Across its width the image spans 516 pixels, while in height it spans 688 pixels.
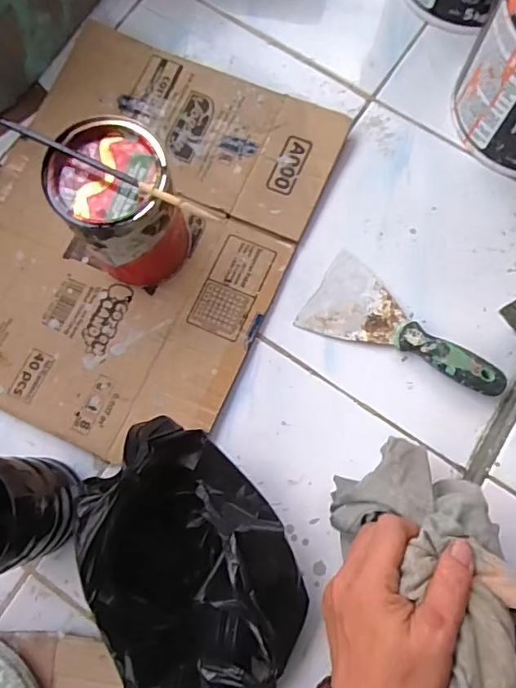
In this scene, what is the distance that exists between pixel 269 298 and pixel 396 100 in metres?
0.285

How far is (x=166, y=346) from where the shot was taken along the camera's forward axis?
1.693 feet

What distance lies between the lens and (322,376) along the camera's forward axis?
518 millimetres

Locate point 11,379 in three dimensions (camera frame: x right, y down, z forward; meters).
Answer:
(-0.245, 0.035, 0.511)

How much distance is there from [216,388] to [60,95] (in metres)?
0.394

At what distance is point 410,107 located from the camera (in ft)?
1.945

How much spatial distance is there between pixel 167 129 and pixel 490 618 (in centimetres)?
54.4

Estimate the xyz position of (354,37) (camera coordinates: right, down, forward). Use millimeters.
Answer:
(117, -369, 623)

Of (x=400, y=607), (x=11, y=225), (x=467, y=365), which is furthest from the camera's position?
(x=11, y=225)

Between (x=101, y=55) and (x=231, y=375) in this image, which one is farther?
(x=101, y=55)

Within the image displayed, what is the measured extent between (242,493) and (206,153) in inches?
14.50

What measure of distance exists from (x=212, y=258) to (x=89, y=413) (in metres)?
0.200

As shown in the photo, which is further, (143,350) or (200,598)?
(143,350)

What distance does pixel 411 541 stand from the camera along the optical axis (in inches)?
12.59

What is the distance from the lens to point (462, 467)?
1.610 feet

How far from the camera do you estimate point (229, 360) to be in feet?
1.687

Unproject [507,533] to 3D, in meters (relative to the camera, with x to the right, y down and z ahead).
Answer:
(0.216, 0.164, 0.448)

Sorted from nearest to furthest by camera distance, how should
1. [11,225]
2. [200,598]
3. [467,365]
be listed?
[200,598]
[467,365]
[11,225]

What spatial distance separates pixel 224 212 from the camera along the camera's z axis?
55.6 cm

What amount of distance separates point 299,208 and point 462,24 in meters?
0.307

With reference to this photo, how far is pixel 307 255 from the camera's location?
54.2cm

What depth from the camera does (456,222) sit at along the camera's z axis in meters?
0.556
